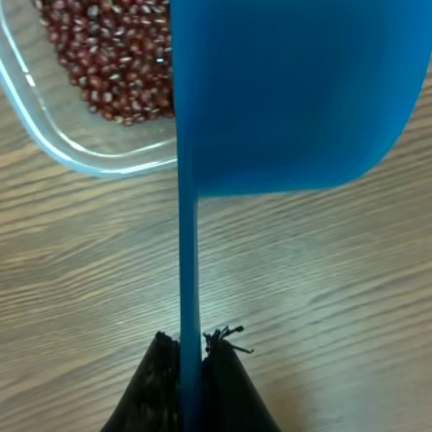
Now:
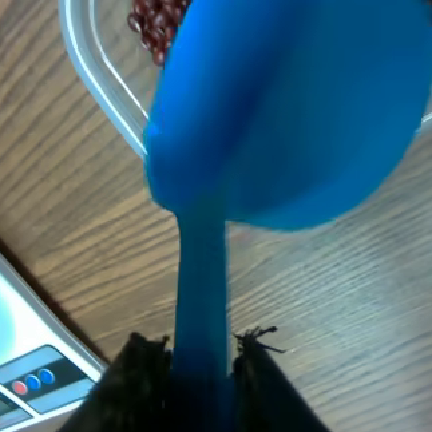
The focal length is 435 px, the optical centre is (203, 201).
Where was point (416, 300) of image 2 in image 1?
[232, 289]
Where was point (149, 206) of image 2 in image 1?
[19, 167]
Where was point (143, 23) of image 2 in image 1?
[45, 3]
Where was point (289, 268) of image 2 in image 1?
[135, 246]
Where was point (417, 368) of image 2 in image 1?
hidden
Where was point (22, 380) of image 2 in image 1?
out of view
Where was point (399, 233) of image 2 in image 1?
[227, 230]
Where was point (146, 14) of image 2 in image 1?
out of view
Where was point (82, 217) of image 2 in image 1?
out of view
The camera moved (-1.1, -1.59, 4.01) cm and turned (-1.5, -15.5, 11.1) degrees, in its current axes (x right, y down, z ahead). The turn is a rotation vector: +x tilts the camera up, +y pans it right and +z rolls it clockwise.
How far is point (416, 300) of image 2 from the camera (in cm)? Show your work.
Match in image 1: (232, 289)
Lens distortion: small
Without the rotation = (232, 289) rotated by (1.5, 15.5, -11.1) degrees = (371, 263)
Disparity in x = 371 − 416 = -45 px
Pixels from centre = 371 − 203 = 168 px
Depth = (focal length × move right − pixels from centre × move ahead) ÷ disparity = (435 × (-1.1) − 168 × 4.01) ÷ (-45) = (-478.5 − 673.68) ÷ (-45) = -1152.18 ÷ (-45) = 25.6 cm
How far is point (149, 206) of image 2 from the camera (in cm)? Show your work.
Match in image 1: (19, 167)
Lens distortion: small
Without the rotation = (19, 167) rotated by (1.5, 15.5, -11.1) degrees = (142, 181)
Disparity in y = 181 − 206 = -25 px
Pixels from centre = 181 − 201 = -20 px
Depth = (focal length × move down − pixels from centre × move ahead) ÷ disparity = (435 × (-1.59) − (-20) × 4.01) ÷ (-25) = (-691.65 − (-80.2)) ÷ (-25) = -611.45 ÷ (-25) = 24.5 cm
